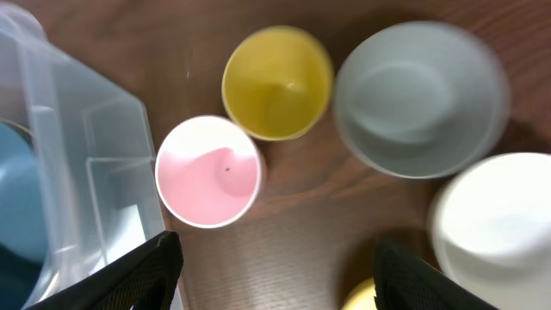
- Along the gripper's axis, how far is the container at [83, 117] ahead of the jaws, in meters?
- approximately 0.117 meters
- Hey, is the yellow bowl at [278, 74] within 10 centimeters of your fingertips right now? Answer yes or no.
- no
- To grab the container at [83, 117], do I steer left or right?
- left
